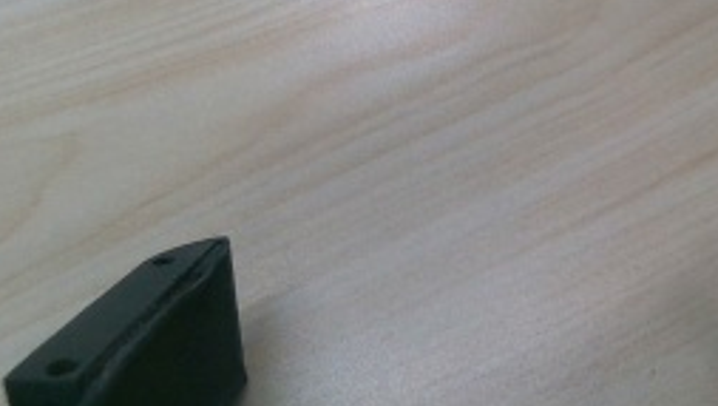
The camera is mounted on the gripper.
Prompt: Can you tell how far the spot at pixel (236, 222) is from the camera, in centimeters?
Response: I'd say 12.2 centimeters.

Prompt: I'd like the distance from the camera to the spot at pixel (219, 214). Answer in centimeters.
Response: 12.4 centimeters from the camera.

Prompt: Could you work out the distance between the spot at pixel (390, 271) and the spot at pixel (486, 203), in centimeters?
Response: Around 2.3 centimeters.

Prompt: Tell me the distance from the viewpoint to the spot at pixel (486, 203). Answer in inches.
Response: Its depth is about 4.6 inches.

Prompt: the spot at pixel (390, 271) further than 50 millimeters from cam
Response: Yes.

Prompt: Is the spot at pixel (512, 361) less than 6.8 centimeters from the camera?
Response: No.

